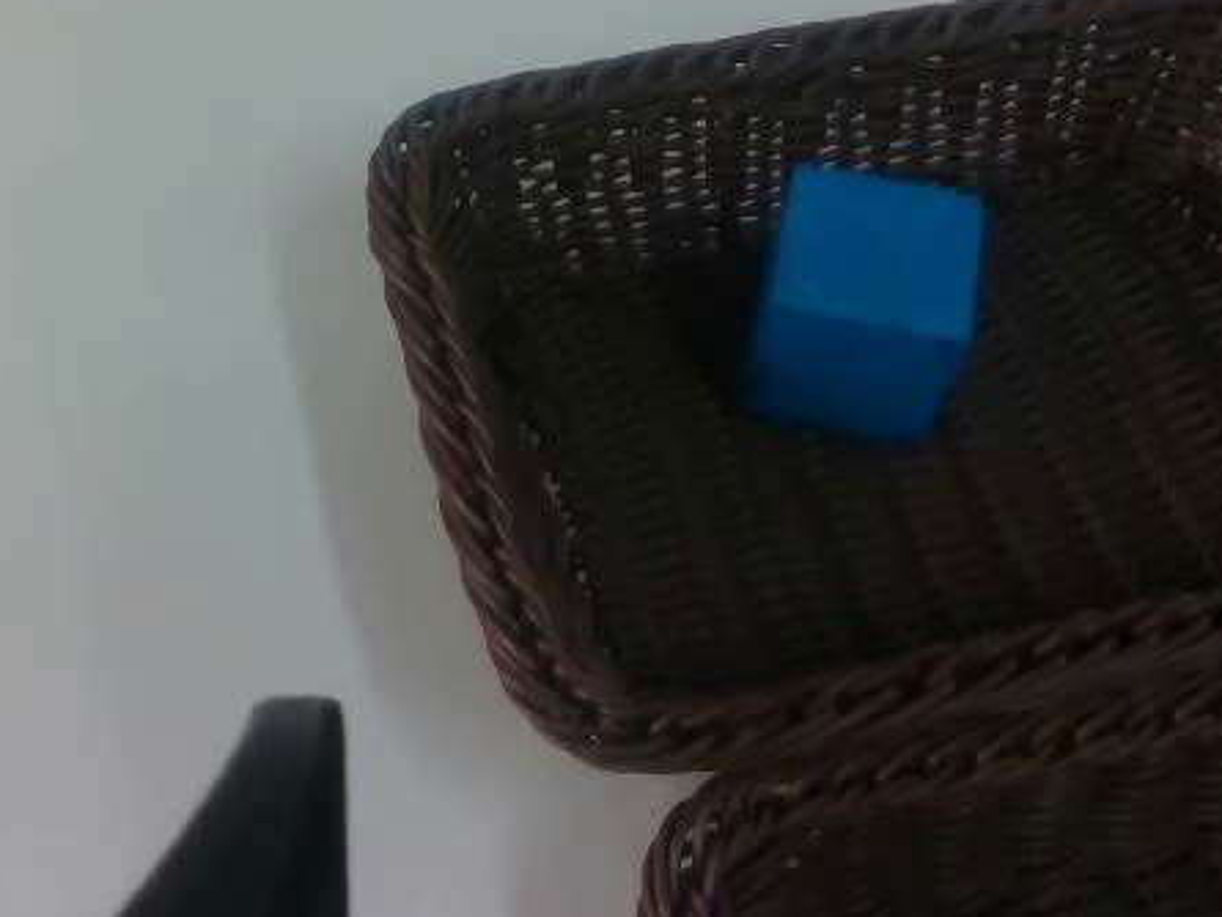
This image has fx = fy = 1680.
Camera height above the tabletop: 42.2 centimeters.
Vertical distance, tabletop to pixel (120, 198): 0.0 centimeters.
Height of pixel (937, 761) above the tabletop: 6.2 centimeters.
